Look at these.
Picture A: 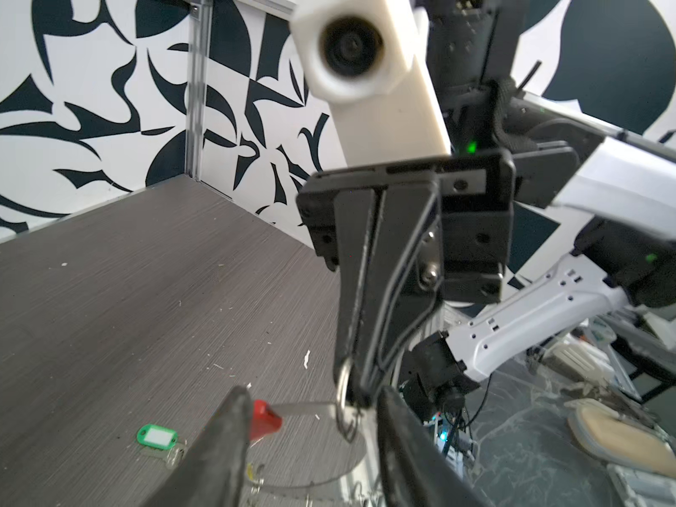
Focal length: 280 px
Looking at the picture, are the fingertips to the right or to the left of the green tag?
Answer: right
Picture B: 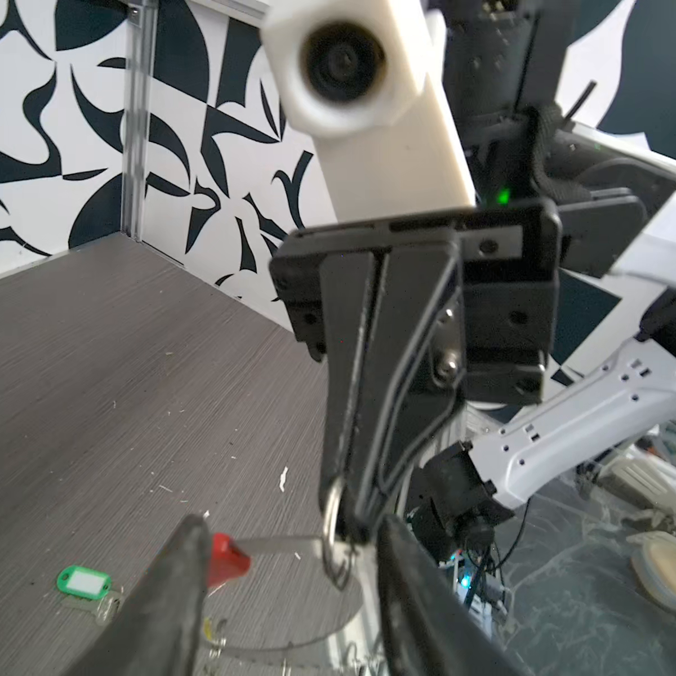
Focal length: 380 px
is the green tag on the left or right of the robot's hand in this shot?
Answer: left
